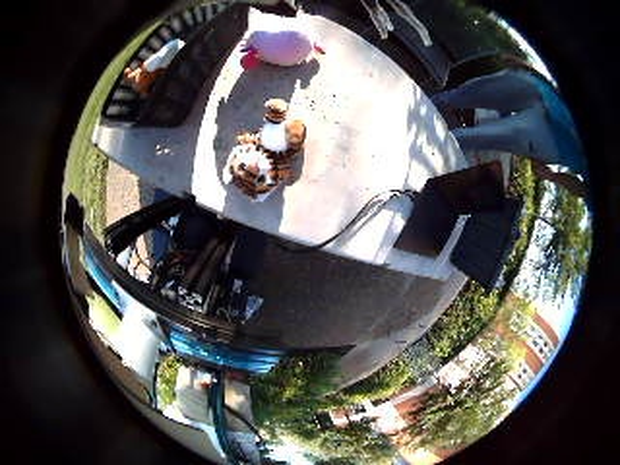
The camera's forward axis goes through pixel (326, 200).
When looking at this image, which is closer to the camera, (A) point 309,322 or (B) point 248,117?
(B) point 248,117

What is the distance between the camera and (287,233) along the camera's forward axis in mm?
341

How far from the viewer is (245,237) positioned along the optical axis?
484 millimetres

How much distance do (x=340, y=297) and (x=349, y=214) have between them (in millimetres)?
1091

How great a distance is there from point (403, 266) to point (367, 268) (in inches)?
26.98

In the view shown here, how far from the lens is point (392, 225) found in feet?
1.40

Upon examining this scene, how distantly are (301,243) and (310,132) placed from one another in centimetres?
25.9

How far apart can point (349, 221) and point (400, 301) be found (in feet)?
5.91

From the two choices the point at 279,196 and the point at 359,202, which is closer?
the point at 279,196

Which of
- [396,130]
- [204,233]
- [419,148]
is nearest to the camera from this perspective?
[396,130]

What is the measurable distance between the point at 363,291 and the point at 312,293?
1.602 ft

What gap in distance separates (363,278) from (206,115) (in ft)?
4.47

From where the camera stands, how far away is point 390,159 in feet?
1.15

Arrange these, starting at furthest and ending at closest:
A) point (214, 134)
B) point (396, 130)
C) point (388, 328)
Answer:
point (388, 328), point (396, 130), point (214, 134)

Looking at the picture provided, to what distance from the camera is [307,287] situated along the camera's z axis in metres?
1.05

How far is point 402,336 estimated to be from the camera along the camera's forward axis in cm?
209.5

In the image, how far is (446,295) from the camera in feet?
7.17

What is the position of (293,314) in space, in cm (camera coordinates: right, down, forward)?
(-25.9, 87.2, 109.8)

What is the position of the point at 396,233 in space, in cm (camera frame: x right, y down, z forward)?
(23.6, 6.3, 44.2)

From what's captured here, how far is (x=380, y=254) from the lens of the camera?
454 mm

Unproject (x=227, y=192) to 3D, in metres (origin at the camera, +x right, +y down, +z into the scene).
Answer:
(-0.202, -0.045, 0.273)

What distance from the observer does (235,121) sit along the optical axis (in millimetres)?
230
